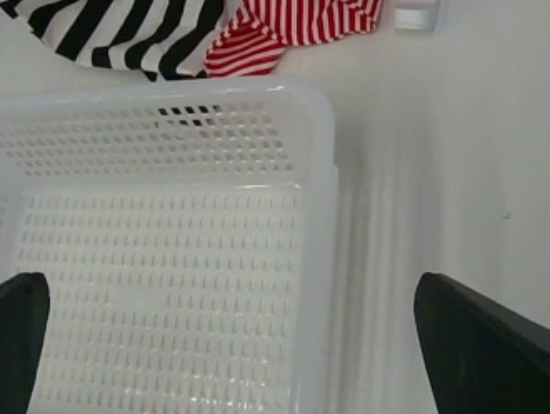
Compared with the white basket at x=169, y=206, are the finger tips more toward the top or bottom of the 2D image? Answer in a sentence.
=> The finger tips are nearer the bottom of the 2D image than the white basket at x=169, y=206.
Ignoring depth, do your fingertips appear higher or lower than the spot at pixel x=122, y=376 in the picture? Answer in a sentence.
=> The fingertips are higher in the picture.
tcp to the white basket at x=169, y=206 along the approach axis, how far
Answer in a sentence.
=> Only counting the approach direction, the white basket is forward of the fingertip plane by 10.3in.
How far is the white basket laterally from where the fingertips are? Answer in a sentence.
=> Compared with the fingertips, the white basket sits off to the side by 2.1in to the left.
